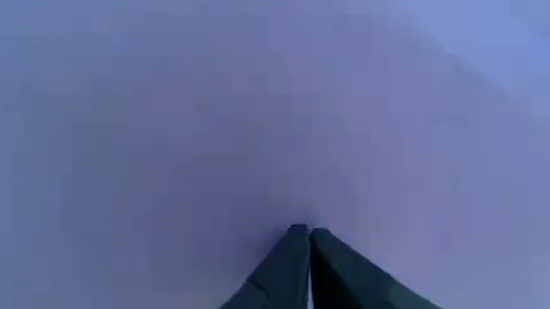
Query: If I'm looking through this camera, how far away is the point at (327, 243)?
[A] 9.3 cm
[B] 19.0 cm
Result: [A]
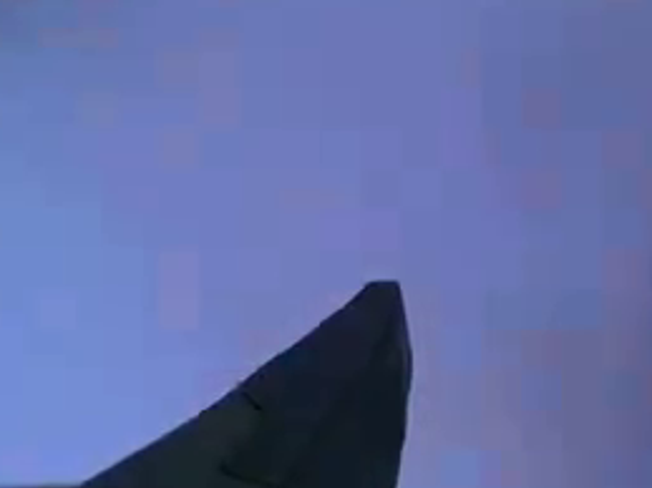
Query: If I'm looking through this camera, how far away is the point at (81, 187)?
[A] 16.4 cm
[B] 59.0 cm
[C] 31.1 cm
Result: [A]
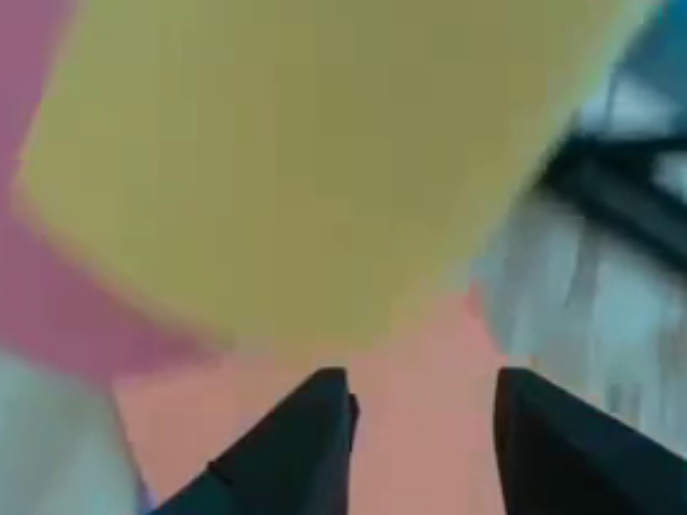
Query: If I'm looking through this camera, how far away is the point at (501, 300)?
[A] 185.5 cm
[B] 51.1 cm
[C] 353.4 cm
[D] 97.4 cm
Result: [B]
